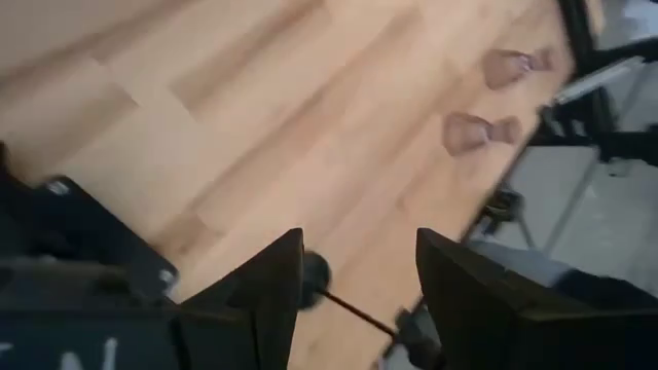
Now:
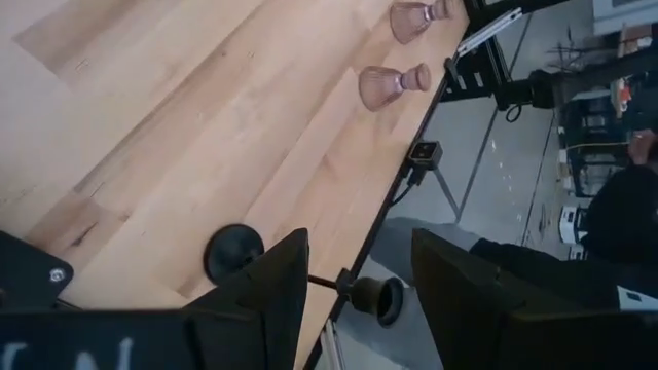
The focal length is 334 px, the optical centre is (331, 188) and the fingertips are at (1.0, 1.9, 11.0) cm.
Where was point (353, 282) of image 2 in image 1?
[418, 339]
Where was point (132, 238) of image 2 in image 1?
[224, 253]
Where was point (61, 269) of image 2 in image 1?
[169, 271]
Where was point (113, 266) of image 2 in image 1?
[210, 276]
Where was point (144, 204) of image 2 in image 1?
[237, 224]
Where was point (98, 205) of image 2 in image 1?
[201, 221]
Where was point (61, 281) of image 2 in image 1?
[170, 281]
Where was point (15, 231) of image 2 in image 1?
[144, 236]
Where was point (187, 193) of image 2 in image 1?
[273, 220]
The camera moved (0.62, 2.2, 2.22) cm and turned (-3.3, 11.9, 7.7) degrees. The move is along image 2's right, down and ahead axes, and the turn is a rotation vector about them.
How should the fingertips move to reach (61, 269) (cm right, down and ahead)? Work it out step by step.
Same point in image 1: (169, 271)
Lens distortion: small, but the shift is too small to rely on once the turn is undone
Depth ≈ 23.5 cm
Right of the camera ≈ -19.3 cm
Down from the camera ≈ 5.8 cm
From the fingertips = (right, down, depth) - fingertips = (-19.3, 5.8, 23.5) - (1.0, 1.9, 11.0) = (-20.3, 3.9, 12.5) cm
If I closed now, would that point be between the fingertips? no
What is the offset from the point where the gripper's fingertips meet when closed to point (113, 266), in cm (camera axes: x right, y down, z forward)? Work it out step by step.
Same point in image 1: (210, 276)
Lens distortion: small, but the shift is too small to rely on once the turn is undone
Depth ≈ 27.9 cm
Right of the camera ≈ -18.4 cm
Down from the camera ≈ 6.7 cm
From the fingertips = (right, down, depth) - fingertips = (-18.4, 6.7, 27.9) - (1.0, 1.9, 11.0) = (-19.4, 4.8, 16.9) cm
If I closed now, would that point be between the fingertips? no
